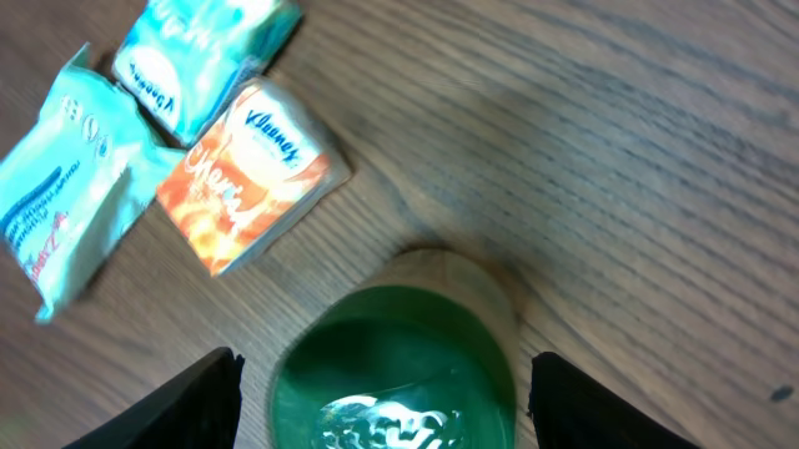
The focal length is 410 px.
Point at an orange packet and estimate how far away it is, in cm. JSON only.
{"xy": [262, 167], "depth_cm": 15.8}
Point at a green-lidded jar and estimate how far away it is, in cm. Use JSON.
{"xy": [392, 381], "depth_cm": 8.6}
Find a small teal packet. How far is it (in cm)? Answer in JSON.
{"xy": [201, 44], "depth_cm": 16.0}
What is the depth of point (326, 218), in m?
0.188
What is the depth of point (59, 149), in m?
0.197
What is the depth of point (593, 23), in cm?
15.3
